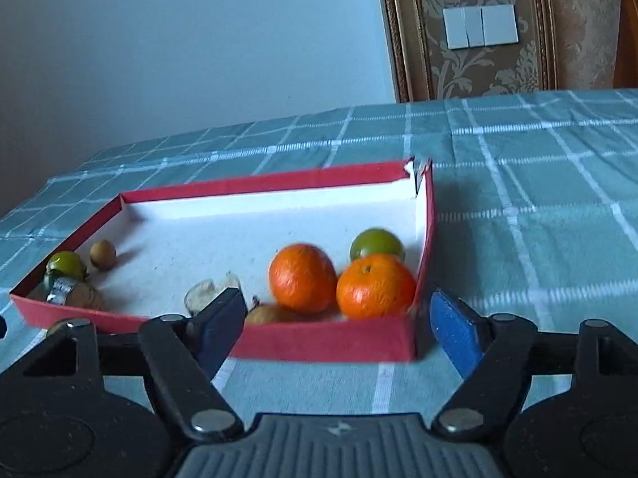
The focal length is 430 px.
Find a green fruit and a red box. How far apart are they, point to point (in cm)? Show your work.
Green fruit: at (372, 240), depth ≈ 25.8 cm
Red box: at (174, 237), depth ≈ 36.5 cm
Offset in the image plane ≈ 17.1 cm
Depth offset = 36.5 − 25.8 = 10.7 cm
Total distance = √(offset in the image plane² + depth offset²) = √(17.1² + 10.7²) = 20.2 cm
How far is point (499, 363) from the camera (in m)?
0.072
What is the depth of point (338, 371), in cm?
20.4
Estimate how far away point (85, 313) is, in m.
0.226
